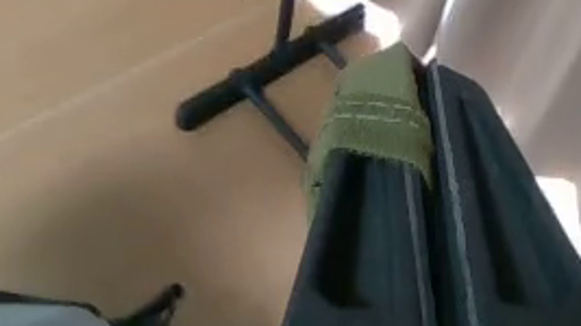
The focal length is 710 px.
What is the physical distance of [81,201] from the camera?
1093 millimetres

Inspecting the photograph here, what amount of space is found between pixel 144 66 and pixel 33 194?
10.80 inches

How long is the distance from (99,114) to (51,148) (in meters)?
0.090

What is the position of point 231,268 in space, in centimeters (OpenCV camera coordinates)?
(-8.0, 15.2, 104.4)

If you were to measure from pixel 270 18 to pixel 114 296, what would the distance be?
0.555m

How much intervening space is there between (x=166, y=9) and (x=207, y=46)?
112 millimetres

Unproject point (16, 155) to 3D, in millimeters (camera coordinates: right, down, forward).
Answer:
(-416, -13, 1131)

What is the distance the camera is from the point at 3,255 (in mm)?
1052

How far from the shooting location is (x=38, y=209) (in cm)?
108.5

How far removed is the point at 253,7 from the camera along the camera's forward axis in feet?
4.215

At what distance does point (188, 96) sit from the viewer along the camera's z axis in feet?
3.877

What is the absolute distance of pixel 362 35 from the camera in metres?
1.261

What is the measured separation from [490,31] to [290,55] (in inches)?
13.95

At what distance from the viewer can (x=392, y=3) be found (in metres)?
1.224

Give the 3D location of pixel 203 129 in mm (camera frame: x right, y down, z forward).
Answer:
(-135, -54, 1153)

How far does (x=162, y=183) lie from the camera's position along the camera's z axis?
1107mm

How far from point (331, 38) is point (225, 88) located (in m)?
0.219

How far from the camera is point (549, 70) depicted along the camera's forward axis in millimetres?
942
